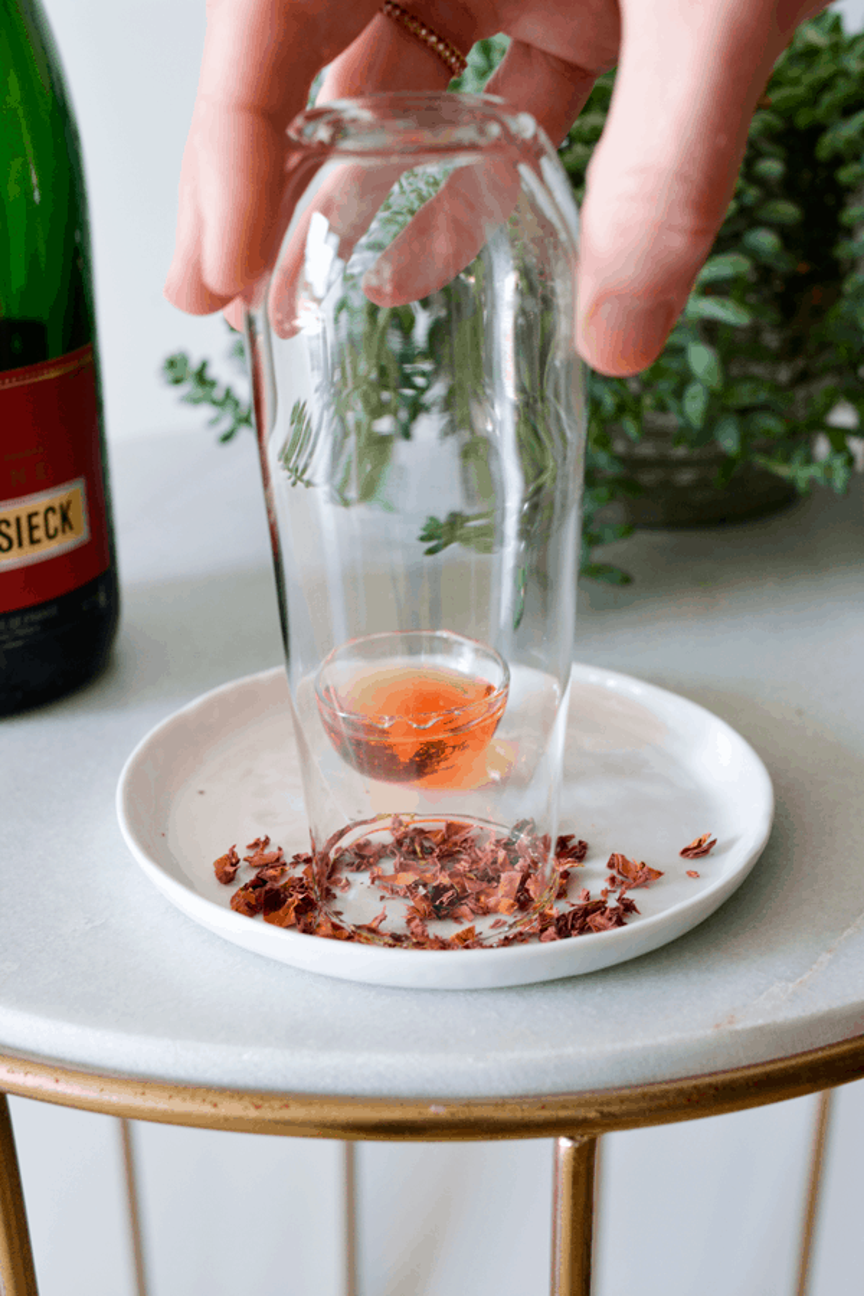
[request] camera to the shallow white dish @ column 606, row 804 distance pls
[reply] Depth: 14.3 inches.
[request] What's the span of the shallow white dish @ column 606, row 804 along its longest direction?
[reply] Around 5.0 inches, longest side.
